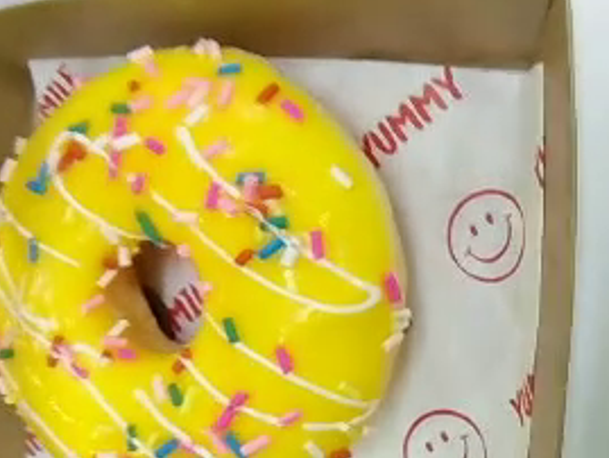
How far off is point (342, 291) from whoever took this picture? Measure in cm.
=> 13.6 cm.
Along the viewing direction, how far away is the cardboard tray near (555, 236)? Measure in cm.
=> 14.1 cm.
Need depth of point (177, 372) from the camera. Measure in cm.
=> 14.8 cm.
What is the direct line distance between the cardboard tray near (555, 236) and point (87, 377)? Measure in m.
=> 0.092 m.
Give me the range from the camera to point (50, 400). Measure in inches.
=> 6.2 in.
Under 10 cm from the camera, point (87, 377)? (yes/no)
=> No.
